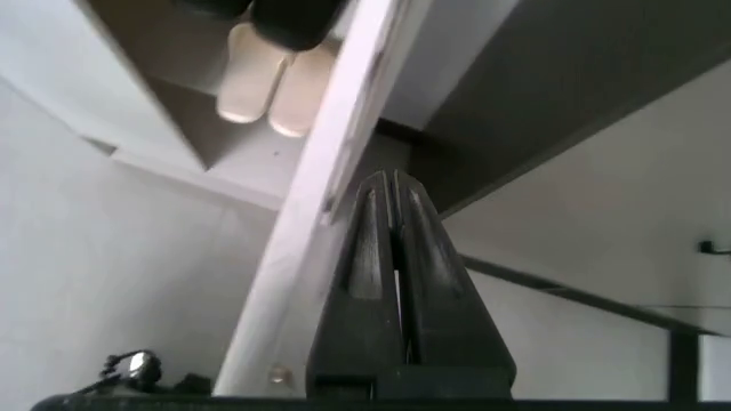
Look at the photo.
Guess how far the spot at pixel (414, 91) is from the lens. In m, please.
I'd estimate 0.852m.
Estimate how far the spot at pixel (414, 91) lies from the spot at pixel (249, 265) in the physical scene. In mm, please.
Just about 572mm.
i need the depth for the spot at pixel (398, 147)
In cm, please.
103.6cm.
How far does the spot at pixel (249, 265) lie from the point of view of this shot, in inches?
That's 36.2in.
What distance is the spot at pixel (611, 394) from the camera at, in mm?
Around 1019mm.
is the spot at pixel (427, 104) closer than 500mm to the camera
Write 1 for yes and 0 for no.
0
